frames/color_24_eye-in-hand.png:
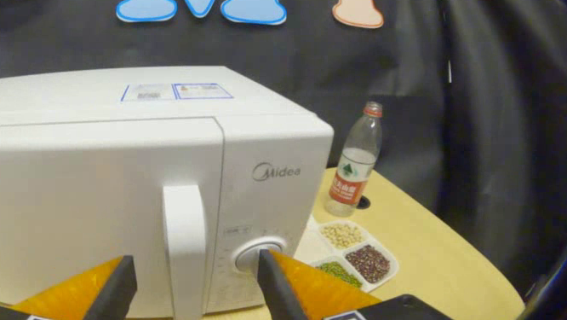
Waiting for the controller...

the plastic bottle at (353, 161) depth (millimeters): 451
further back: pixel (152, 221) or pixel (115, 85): pixel (115, 85)
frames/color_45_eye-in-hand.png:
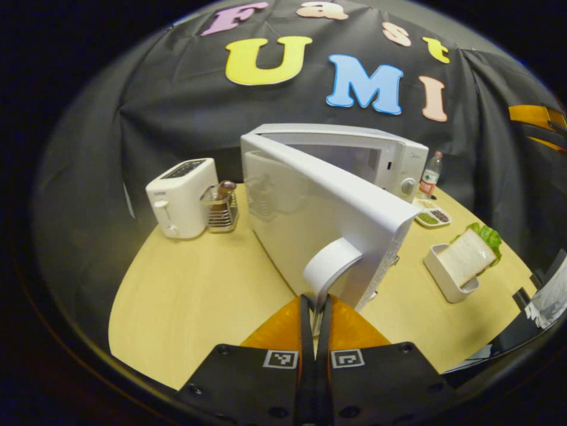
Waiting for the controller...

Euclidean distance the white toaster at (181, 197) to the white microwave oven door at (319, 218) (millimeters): 373
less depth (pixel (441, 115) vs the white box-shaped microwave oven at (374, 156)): white box-shaped microwave oven at (374, 156)
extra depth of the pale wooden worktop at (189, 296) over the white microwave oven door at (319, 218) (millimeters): 162
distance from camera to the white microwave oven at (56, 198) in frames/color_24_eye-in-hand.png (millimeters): 121
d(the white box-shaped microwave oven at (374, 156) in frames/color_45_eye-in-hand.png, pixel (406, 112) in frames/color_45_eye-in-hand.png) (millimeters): 521
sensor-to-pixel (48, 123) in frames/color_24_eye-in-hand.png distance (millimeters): 116
